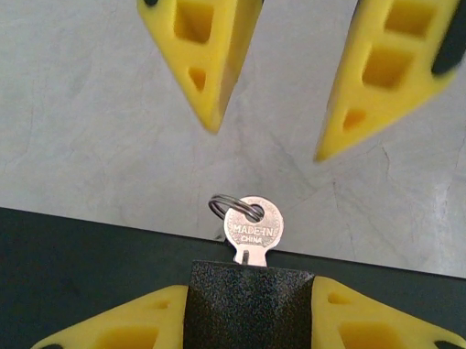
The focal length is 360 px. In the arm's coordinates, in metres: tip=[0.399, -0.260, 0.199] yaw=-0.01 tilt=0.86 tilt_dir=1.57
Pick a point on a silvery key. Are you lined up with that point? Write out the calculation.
Silvery key: pixel (252, 225)
Going straight down, the gripper lands at: (246, 304)
Offset right in the picture ≈ 0.002 m
Offset up in the picture ≈ 0.020 m
Picture right, in the arm's axes = (cos(yaw), sin(yaw)) = (cos(-0.01), sin(-0.01)) = (1.000, -0.010)
Picture up, in the arm's axes = (-sin(yaw), cos(yaw)) = (0.010, 1.000)
Move = offset right × picture right + offset up × picture up = 0.002 × (1.000, -0.010) + 0.020 × (0.010, 1.000) = (0.002, 0.020) m
New position = tip + move = (0.399, -0.260) + (0.002, 0.020) = (0.401, -0.240) m
Length of the move = √(0.002² + 0.020²) = 0.02010 m
Lined up (within 0.02 m)? 0.02010 ≥ 0.02, so no
